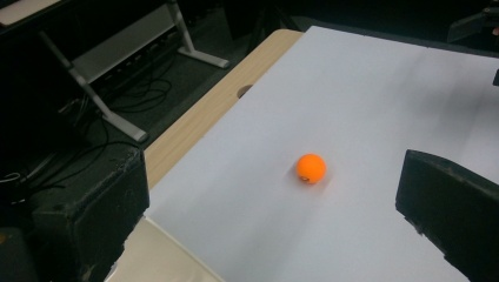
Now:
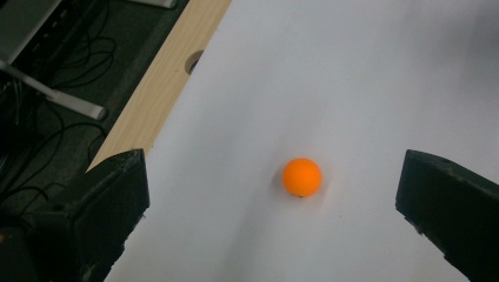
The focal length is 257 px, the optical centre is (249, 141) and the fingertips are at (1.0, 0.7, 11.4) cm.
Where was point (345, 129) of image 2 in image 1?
[349, 145]
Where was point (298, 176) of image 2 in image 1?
[308, 165]
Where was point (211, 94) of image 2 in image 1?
[253, 111]
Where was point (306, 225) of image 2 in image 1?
[309, 205]
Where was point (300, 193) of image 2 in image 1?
[308, 176]
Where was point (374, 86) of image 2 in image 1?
[375, 119]
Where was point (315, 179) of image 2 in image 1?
[321, 168]
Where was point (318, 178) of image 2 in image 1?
[323, 168]
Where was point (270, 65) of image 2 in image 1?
[300, 98]
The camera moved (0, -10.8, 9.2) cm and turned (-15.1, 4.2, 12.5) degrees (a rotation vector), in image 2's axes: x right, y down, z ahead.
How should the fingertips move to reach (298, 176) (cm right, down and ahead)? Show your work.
Match in image 1: (308, 165)
Lens distortion: small
Corrected for the turn = (308, 165) rotated by (15.1, -4.2, -12.5) degrees = (286, 86)
Parallax in y = 86 − 176 = -90 px
Pixels from centre = 86 − 141 = -55 px
Depth = (focal length × move down − pixels from centre × move ahead) / parallax = (257 × (-10.8) − (-55) × 9.2) / (-90) = (-2775.6 − (-506)) / (-90) = -2269.6 / (-90) = 25.2 cm
Right of the camera = (x − centre x) × depth / focal length = (298 − 249) × 25.2 / 257 = 4.8 cm
Down from the camera = (y − centre y) × depth / focal length = (176 − 141) × 25.2 / 257 = 3.4 cm
Offset = (right, down, depth) − fingertips = (4.8, 3.4, 25.2) − (1.0, 0.7, 11.4) = (3.8, 2.7, 13.8) cm
Between the fingers? no
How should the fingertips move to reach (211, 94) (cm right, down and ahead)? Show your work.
Match in image 1: (253, 111)
Lens distortion: small
Corrected for the turn = (253, 111) rotated by (15.1, -4.2, -12.5) degrees = (219, 41)
Parallax in y = 41 − 94 = -53 px
Pixels from centre = 41 − 141 = -100 px
Depth = (focal length × move down − pixels from centre × move ahead) / parallax = (257 × (-10.8) − (-100) × 9.2) / (-53) = (-2775.6 − (-920)) / (-53) = -1855.6 / (-53) = 35.0 cm
Right of the camera = (x − centre x) × depth / focal length = (211 − 249) × 35.0 / 257 = -5.2 cm
Down from the camera = (y − centre y) × depth / focal length = (94 − 141) × 35.0 / 257 = -6.4 cm
Offset = (right, down, depth) − fingertips = (-5.2, -6.4, 35.0) − (1.0, 0.7, 11.4) = (-6.2, -7.1, 23.6) cm
Between the fingers? no
